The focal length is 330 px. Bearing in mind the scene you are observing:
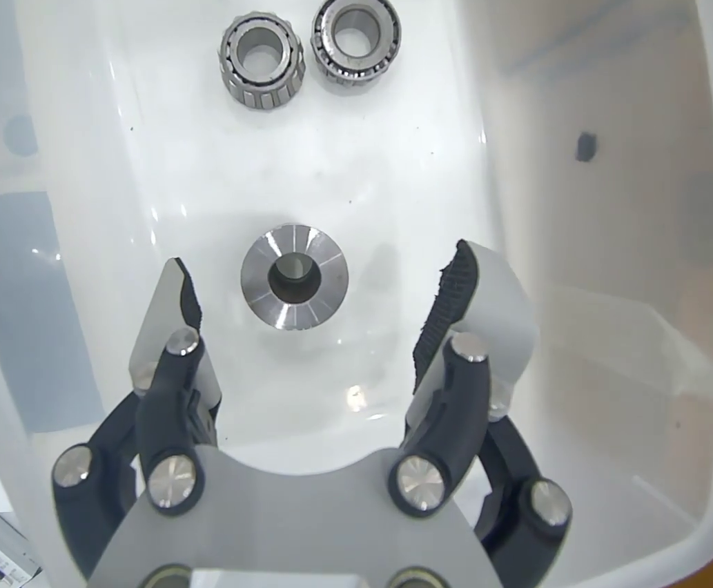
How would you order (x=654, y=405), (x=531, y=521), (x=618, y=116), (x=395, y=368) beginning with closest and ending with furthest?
(x=531, y=521) < (x=618, y=116) < (x=654, y=405) < (x=395, y=368)

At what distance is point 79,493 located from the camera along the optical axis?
0.06m

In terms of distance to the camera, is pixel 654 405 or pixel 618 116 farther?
pixel 654 405

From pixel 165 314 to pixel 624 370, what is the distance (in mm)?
159

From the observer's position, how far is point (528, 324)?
0.09 metres

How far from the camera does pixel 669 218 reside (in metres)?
0.10

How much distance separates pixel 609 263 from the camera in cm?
12.3

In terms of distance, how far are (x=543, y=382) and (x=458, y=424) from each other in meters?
0.13

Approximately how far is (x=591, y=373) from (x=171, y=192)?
7.90 inches

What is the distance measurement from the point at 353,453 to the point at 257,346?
0.270 ft

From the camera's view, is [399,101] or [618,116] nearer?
[618,116]

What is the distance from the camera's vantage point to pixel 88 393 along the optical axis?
0.16 m

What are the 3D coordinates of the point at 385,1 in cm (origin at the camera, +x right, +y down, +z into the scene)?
(1.3, -12.1, 12.3)

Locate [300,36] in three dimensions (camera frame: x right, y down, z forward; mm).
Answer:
(-25, -118, 136)

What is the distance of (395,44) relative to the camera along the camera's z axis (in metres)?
0.13

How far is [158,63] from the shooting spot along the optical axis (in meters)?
0.13

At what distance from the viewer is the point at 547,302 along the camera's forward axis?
0.16 m

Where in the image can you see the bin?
(703, 248)
